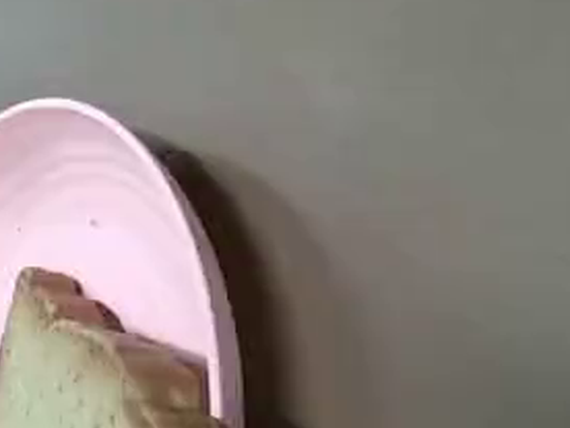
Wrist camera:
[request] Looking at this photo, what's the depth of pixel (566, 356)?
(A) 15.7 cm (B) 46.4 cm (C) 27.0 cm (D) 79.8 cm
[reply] A
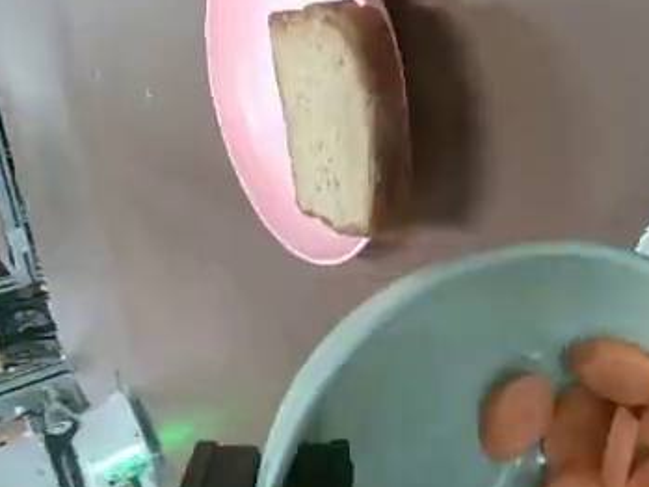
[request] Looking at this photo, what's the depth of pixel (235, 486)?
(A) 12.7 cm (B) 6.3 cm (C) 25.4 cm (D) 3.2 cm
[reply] A
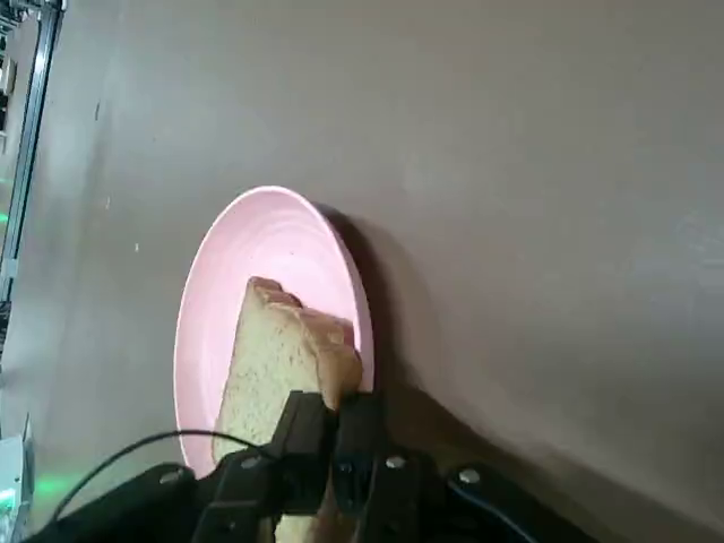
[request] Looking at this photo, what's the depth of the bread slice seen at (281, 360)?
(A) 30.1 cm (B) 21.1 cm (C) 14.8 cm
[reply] B
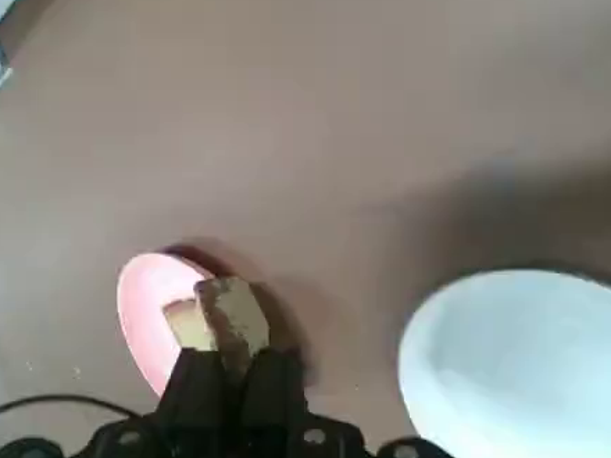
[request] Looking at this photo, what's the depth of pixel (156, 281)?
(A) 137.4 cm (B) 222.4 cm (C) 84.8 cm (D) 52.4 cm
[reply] D
